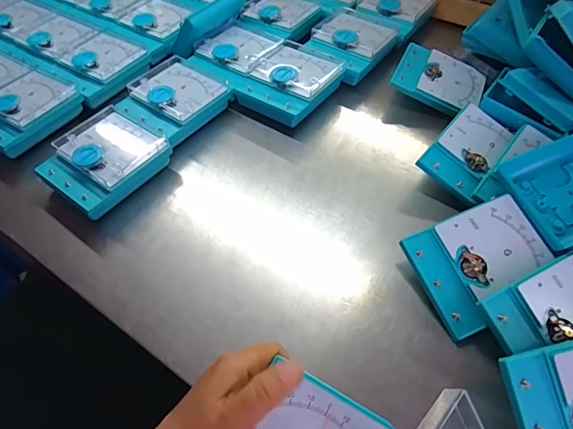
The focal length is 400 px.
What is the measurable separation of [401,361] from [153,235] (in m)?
0.267

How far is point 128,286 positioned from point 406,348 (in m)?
0.258

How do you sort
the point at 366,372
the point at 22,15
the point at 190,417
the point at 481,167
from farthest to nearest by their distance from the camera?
the point at 22,15
the point at 481,167
the point at 366,372
the point at 190,417

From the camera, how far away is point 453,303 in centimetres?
34.9

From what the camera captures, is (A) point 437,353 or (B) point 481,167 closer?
(A) point 437,353

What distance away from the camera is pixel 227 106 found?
53.4 cm

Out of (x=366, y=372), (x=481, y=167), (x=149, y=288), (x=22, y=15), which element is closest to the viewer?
(x=366, y=372)

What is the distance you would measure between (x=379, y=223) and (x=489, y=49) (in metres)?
0.287

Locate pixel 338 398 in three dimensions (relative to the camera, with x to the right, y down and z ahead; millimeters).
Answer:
(36, 128, 281)

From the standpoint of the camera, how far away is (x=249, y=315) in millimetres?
362

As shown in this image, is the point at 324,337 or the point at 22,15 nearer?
the point at 324,337

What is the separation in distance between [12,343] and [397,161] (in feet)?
4.882

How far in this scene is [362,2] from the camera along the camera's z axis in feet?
2.052

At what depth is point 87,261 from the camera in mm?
404

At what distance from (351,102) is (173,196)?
27.9 centimetres

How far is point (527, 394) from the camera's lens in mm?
283

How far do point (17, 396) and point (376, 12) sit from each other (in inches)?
65.80

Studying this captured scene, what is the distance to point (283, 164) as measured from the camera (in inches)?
18.62

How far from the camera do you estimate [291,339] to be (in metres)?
0.349

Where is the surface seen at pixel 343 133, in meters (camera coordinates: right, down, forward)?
(0.071, -0.101, 0.502)

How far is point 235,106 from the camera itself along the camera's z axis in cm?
53.7

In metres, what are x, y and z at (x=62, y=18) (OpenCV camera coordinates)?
(-0.347, -0.304, 0.629)

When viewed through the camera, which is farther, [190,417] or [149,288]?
[149,288]
